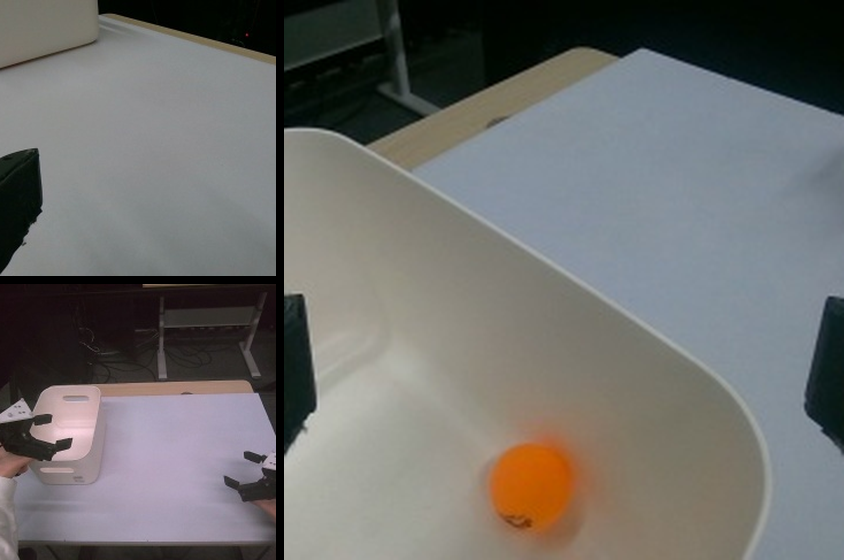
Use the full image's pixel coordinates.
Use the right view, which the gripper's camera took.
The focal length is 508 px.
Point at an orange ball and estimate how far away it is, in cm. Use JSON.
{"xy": [529, 486], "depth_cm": 24.8}
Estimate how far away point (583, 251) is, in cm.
41.9
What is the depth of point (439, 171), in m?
0.498
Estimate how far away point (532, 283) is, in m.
0.195
